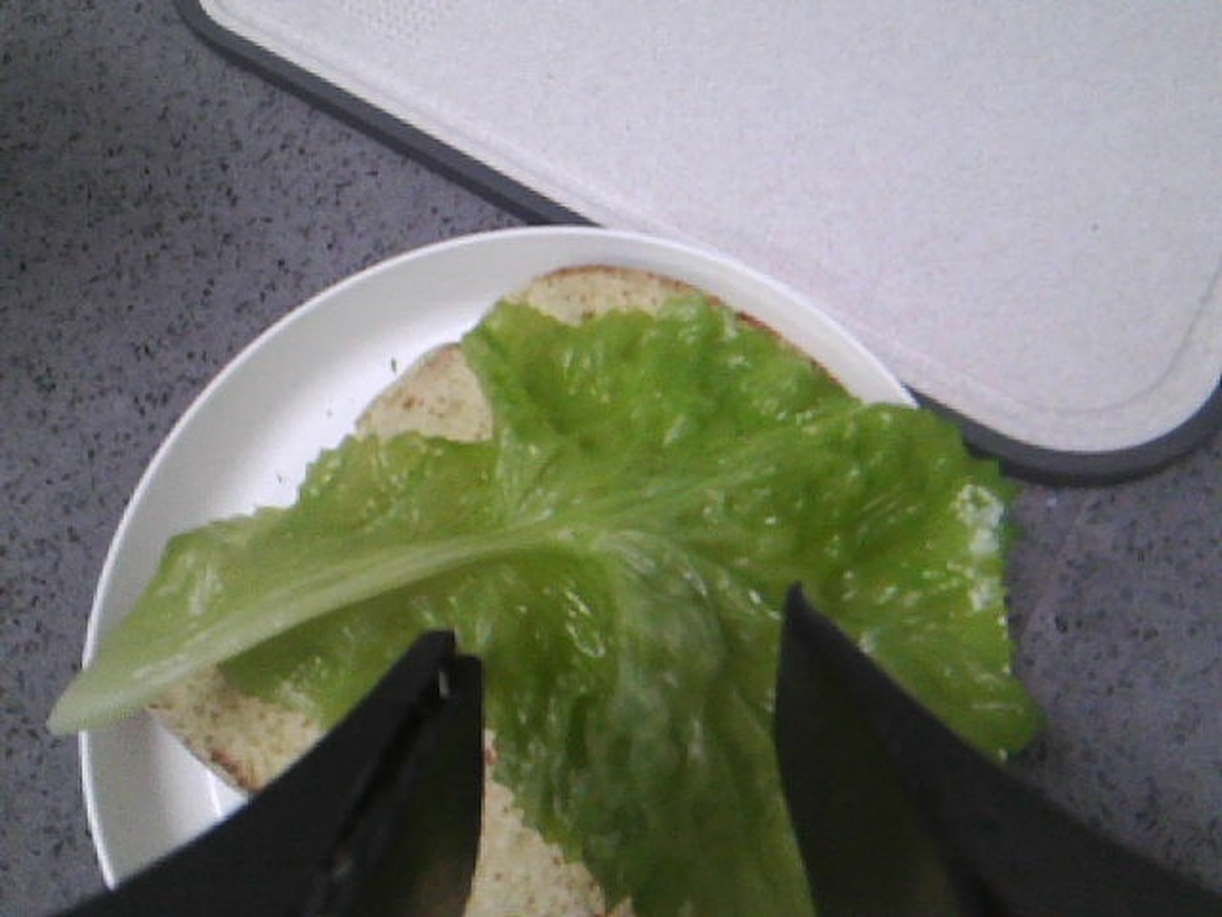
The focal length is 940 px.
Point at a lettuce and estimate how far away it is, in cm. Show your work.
Position in the image: (673, 472)
Endpoints: (519, 800), (678, 301)
Size in the image = √((678 - 519)² + (800 - 301)²) = 524 px
Actual size ≈ 11.2 cm
Distance from the camera = focal length × actual size / size in the image = 940 × 11.2 / 524 = 20.1 cm
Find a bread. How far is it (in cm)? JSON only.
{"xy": [243, 736], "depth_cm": 18.4}
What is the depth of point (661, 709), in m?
0.163
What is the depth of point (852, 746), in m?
0.085
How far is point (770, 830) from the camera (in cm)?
15.8
